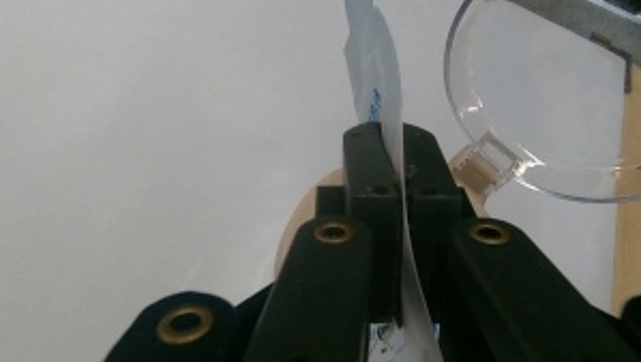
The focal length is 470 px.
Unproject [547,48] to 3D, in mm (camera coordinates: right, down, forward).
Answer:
(175, -102, 344)

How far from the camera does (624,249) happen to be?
0.947ft

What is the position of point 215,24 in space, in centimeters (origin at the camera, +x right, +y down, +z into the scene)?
(-6.4, -9.7, 29.0)

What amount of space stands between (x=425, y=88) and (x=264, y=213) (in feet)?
0.451

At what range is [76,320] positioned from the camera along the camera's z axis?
8.37 inches

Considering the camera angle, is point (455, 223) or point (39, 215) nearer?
point (455, 223)

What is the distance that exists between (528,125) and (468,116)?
0.601ft

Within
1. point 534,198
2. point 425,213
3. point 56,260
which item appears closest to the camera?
point 425,213

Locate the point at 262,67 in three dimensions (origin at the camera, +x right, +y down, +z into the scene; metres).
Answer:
(-0.035, -0.069, 0.285)

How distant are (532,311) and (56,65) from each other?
0.274 metres

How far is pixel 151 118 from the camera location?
0.845 feet

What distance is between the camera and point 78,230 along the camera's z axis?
22.8cm

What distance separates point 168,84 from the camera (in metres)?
0.268

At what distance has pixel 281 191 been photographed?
0.255m

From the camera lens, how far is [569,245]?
279 millimetres

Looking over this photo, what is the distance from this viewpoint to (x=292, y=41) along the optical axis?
0.975 feet

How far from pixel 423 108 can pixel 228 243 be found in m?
0.150

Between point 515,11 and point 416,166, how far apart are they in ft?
1.032

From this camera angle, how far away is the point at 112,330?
0.214 meters

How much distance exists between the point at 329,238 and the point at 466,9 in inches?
3.49

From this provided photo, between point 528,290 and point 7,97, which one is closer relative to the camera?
point 528,290

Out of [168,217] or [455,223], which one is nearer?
[455,223]

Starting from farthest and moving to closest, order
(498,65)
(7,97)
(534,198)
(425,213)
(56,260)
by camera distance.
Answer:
(498,65), (534,198), (7,97), (56,260), (425,213)
